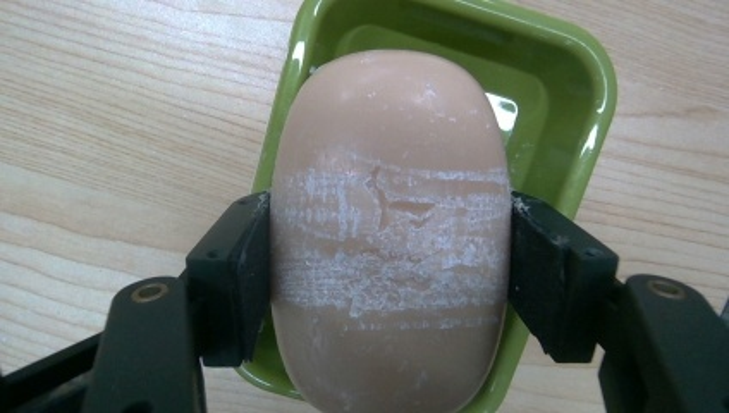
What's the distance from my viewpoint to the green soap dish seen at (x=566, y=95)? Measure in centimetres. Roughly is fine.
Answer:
11 cm
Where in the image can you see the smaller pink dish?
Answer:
no smaller pink dish visible
